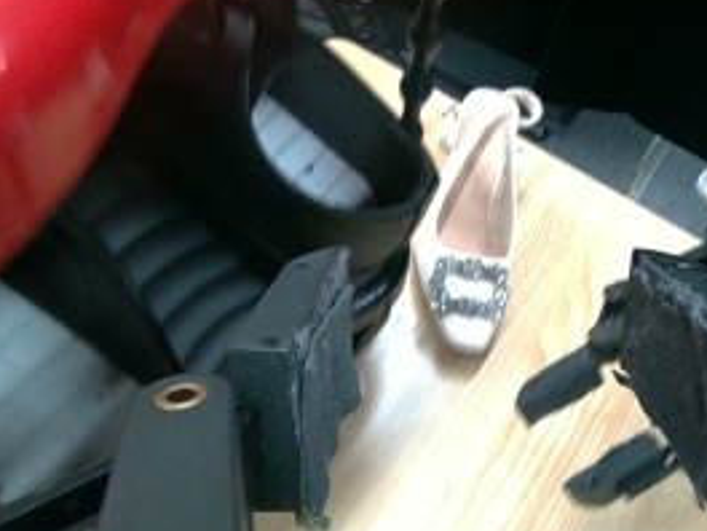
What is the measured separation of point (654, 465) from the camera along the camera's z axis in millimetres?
202

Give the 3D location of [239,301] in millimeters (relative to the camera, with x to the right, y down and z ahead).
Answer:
(-54, 18, 290)

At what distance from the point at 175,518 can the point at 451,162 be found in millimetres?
452

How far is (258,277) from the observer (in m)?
0.299

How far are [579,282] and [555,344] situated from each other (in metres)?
0.068

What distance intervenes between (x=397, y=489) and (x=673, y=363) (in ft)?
1.018

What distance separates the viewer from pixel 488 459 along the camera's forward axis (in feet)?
1.248

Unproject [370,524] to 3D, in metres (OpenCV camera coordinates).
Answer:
(0.011, 0.159, 0.353)

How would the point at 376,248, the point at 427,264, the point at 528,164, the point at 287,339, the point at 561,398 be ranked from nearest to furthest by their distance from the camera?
the point at 287,339
the point at 561,398
the point at 376,248
the point at 427,264
the point at 528,164

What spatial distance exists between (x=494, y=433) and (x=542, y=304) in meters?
0.121

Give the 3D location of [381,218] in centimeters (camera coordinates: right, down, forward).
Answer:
(1.4, -2.1, 27.0)

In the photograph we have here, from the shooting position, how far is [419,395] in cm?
40.4

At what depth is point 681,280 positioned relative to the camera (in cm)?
8.6

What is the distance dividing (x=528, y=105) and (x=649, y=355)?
0.415 meters

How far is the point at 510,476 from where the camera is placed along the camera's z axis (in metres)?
0.375

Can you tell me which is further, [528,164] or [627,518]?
[528,164]

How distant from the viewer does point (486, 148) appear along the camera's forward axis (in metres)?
0.471

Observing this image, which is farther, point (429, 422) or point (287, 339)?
point (429, 422)

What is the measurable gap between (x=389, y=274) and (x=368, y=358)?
108 millimetres

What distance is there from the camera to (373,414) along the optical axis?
0.394 metres

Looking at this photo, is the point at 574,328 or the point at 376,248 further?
the point at 574,328

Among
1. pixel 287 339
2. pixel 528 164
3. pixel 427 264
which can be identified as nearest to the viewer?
pixel 287 339

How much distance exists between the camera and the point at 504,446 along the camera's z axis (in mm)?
386
